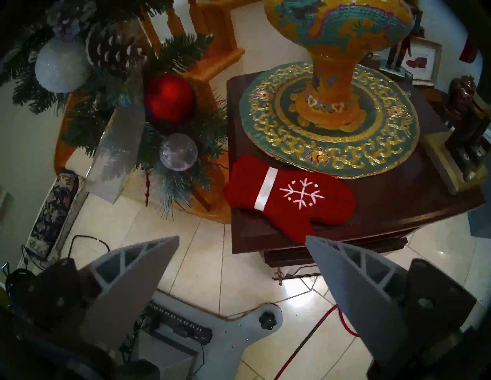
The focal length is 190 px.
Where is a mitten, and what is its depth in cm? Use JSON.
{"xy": [290, 197], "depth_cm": 17.7}
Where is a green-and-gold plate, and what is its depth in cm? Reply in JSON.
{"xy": [265, 132], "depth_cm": 24.2}
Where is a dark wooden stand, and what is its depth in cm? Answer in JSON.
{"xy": [371, 212], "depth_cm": 17.7}
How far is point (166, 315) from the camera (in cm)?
65.4
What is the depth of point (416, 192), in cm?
17.5
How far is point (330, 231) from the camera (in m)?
0.18
